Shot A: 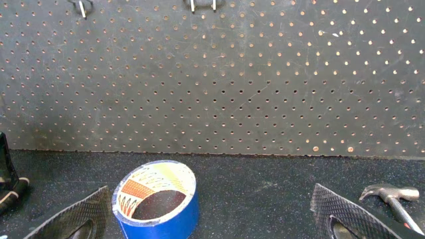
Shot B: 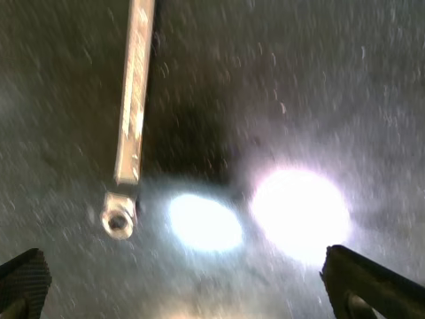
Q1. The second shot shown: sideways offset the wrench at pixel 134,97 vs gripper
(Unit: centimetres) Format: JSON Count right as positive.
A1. {"right_cm": -3.2}

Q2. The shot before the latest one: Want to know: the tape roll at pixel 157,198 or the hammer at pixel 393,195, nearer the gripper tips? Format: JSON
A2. {"value": "tape roll"}

